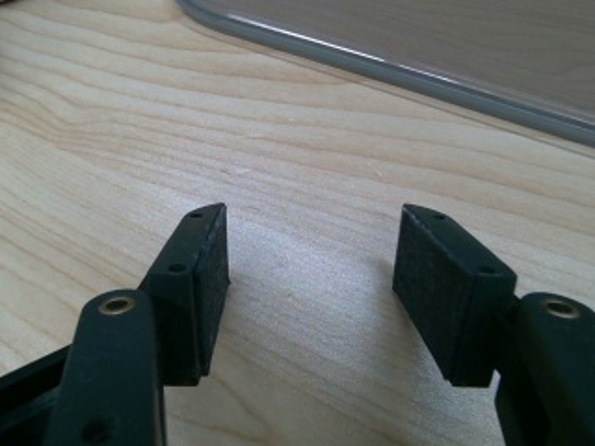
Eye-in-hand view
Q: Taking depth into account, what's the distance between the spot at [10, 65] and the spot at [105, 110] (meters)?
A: 0.050 meters
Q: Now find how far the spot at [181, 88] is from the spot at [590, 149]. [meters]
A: 0.140 meters
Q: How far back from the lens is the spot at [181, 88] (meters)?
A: 0.146 meters
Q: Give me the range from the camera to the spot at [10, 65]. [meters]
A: 0.151 meters
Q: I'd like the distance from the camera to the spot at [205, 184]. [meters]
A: 0.124 meters
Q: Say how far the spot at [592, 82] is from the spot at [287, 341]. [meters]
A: 0.141 meters
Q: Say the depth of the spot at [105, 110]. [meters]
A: 0.140 meters
